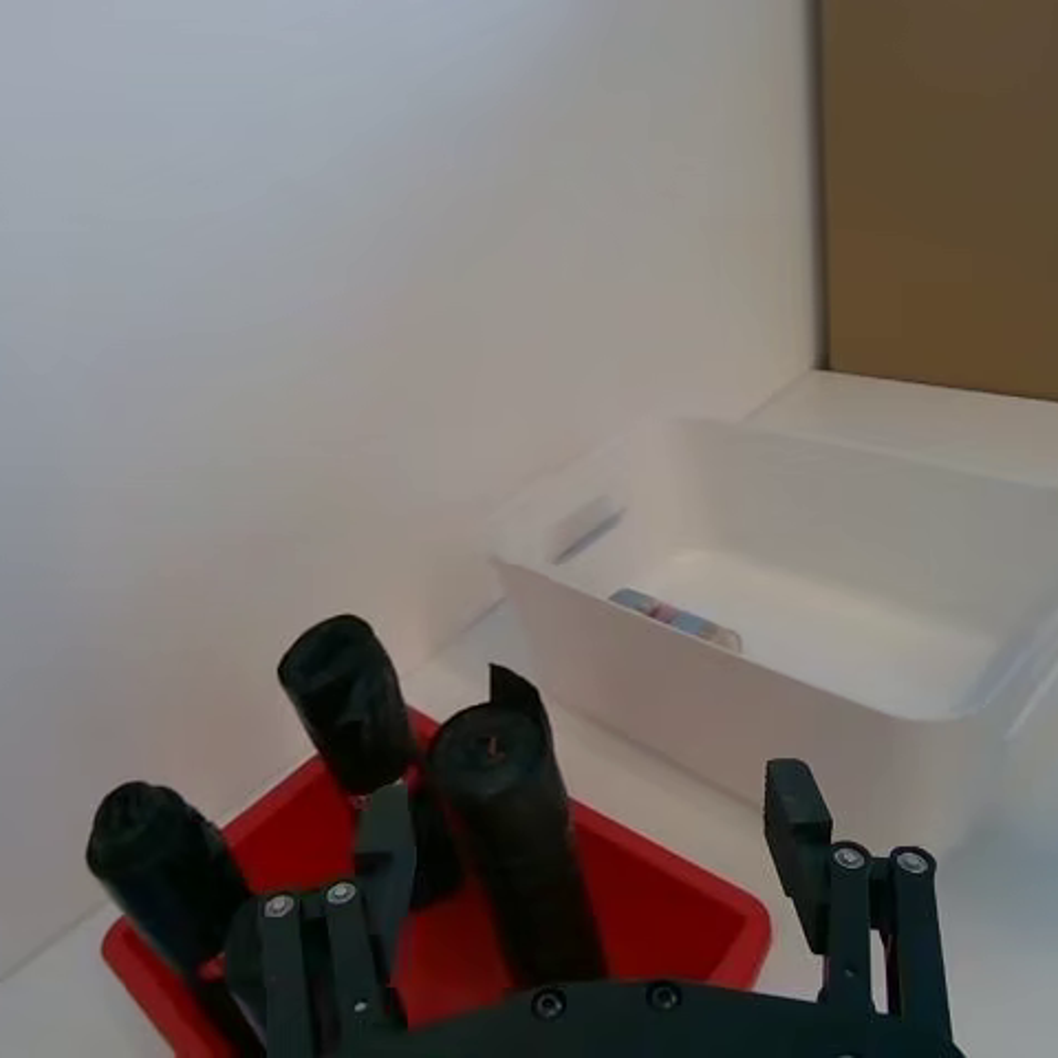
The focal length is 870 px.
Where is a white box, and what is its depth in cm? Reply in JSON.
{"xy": [898, 594], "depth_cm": 55.3}
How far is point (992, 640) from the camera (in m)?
0.517
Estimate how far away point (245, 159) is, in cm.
44.4
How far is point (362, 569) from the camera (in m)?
0.559
